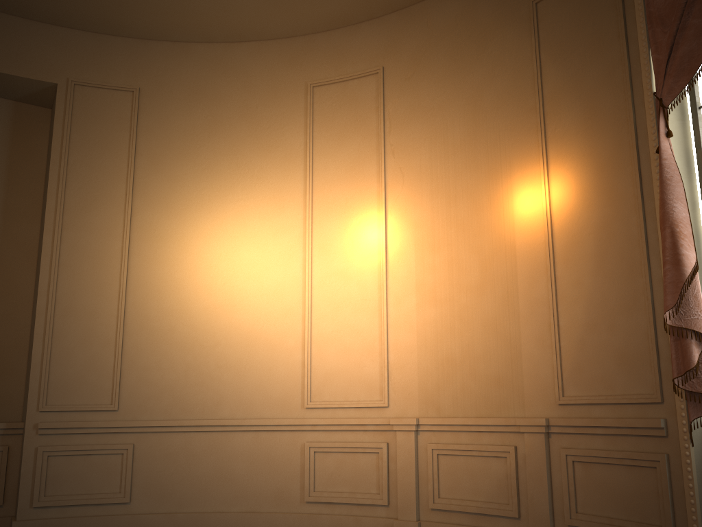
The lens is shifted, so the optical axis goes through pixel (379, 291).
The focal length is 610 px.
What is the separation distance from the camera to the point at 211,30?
5387 millimetres

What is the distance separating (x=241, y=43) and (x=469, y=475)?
423 cm

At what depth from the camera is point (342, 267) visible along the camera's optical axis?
16.3 feet

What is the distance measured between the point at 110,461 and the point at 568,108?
4289mm

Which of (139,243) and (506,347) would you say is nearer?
(506,347)

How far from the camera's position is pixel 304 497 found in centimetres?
471

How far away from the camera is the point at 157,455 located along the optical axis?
191 inches

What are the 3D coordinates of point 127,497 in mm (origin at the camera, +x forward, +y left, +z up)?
(4747, 1967, -1603)

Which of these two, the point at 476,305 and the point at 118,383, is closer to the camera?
the point at 476,305

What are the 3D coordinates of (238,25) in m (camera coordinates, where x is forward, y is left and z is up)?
(5.33, 1.23, 2.33)

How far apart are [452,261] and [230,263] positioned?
6.34ft

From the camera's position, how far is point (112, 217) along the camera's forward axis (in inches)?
203

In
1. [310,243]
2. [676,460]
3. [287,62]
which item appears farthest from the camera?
[287,62]

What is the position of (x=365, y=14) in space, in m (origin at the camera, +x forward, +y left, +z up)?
(5.20, 0.12, 2.37)

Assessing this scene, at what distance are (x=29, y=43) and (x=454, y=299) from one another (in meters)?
4.20

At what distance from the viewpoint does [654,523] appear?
3.22 metres

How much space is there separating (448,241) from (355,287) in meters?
0.86

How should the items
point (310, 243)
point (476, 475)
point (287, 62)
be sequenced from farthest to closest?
point (287, 62)
point (310, 243)
point (476, 475)

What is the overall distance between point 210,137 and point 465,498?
3.69 m

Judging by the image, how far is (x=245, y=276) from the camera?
16.9ft

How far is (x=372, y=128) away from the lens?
5.07 metres

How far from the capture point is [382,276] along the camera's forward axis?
15.7 ft

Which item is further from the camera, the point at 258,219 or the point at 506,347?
the point at 258,219
